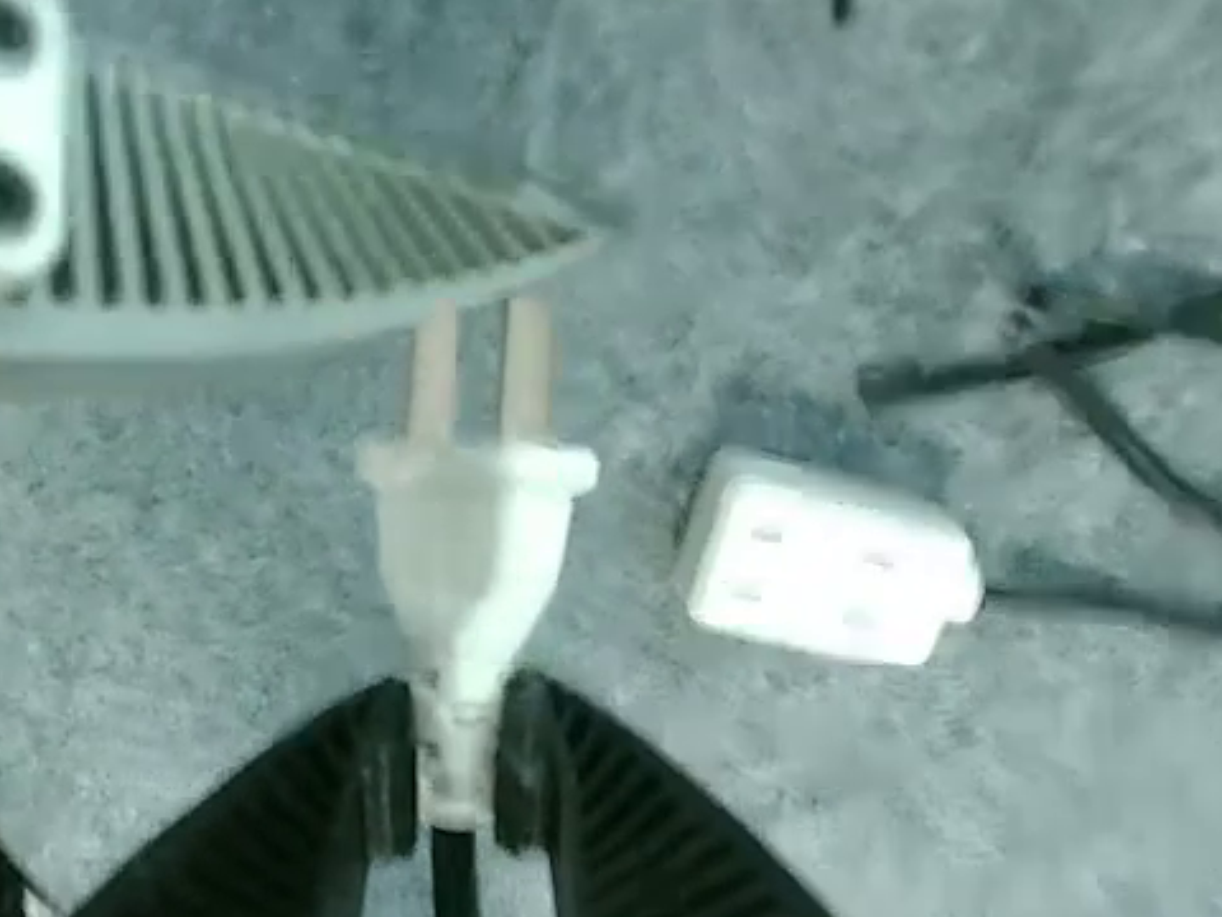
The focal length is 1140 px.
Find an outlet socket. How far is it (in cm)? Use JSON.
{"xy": [828, 559], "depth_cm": 20.7}
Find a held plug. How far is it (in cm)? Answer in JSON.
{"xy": [469, 531], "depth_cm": 12.9}
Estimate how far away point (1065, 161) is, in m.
0.199
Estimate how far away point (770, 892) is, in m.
0.095
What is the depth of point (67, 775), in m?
0.244
